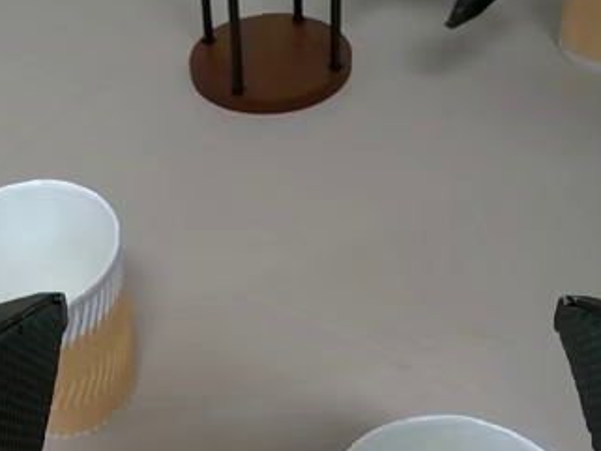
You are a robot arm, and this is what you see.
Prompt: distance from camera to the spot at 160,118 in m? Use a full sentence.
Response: From where the picture was taken, the spot at 160,118 is about 0.431 meters away.

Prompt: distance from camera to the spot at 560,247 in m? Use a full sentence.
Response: From where the picture was taken, the spot at 560,247 is about 0.353 meters away.

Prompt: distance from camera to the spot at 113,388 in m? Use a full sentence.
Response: From where the picture was taken, the spot at 113,388 is about 0.280 meters away.

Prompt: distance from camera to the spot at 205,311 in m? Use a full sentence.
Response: From where the picture was taken, the spot at 205,311 is about 0.329 meters away.

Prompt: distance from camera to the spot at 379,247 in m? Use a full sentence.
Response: From where the picture was taken, the spot at 379,247 is about 0.355 meters away.

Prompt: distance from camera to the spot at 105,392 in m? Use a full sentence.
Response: From where the picture was taken, the spot at 105,392 is about 0.277 meters away.

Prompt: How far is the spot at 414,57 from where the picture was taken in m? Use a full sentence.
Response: The z-distance from the camera to the spot at 414,57 is 0.472 meters.

